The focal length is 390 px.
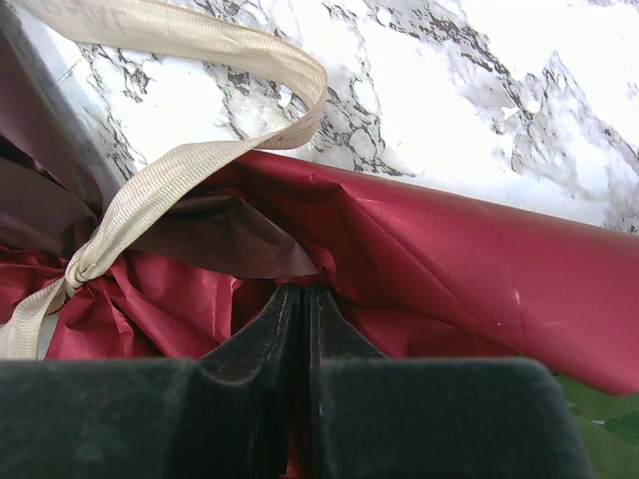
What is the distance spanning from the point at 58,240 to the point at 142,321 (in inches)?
1.84

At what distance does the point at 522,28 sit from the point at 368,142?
72 mm

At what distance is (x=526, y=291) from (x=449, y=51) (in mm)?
101

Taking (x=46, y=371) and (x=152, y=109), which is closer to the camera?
(x=46, y=371)

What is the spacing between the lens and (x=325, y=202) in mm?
115

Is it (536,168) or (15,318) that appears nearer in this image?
(15,318)

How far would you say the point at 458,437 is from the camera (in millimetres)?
29

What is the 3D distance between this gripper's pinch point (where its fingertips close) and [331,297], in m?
0.03

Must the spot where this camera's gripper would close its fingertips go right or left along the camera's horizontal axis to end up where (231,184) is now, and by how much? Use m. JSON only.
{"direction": "left", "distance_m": 0.024}

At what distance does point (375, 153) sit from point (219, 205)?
0.209 ft

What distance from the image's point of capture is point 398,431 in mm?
29

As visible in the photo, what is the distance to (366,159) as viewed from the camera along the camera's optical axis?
0.503ft

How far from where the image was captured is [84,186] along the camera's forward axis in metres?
0.14

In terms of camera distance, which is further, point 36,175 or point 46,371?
point 36,175

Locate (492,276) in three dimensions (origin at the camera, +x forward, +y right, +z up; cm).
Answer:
(9.4, 4.1, -0.8)

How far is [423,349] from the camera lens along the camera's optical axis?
0.12m

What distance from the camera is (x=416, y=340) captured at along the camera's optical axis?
0.12 m

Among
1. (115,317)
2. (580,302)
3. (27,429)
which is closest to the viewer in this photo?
(27,429)

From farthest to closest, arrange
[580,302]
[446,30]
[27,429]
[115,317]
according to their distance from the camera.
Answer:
[446,30] → [115,317] → [580,302] → [27,429]

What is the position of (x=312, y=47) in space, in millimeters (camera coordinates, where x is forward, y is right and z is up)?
(149, -4, 75)

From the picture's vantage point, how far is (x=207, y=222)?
133mm

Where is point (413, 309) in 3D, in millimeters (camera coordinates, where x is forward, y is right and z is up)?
(115, 27, -20)

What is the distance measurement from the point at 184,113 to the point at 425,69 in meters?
0.10

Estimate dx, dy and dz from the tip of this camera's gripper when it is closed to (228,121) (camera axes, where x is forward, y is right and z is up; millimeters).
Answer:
(4, -31, 67)

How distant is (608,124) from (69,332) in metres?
0.21

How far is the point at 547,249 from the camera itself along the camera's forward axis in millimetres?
96
